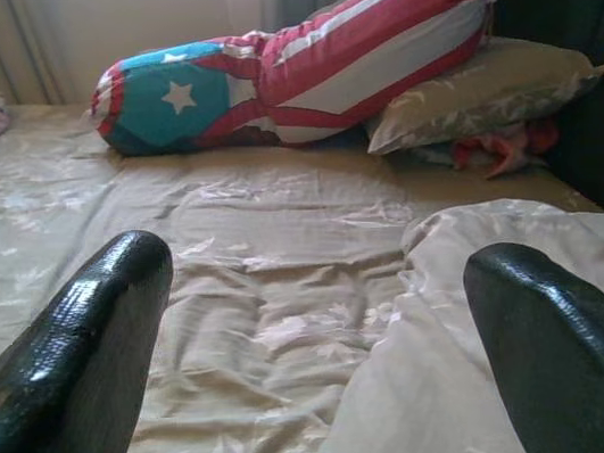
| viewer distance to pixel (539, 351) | 3.0in |
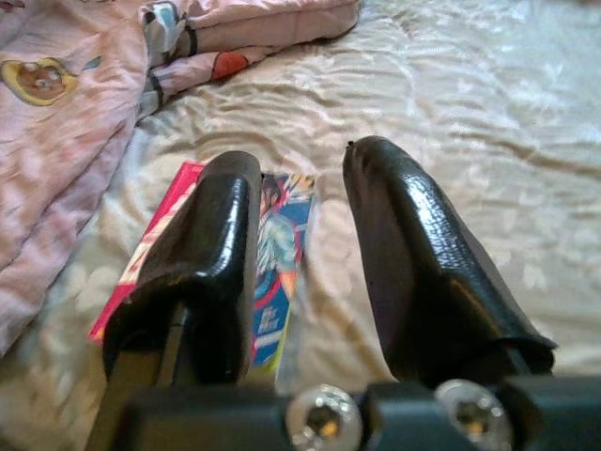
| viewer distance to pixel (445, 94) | 22.1in |
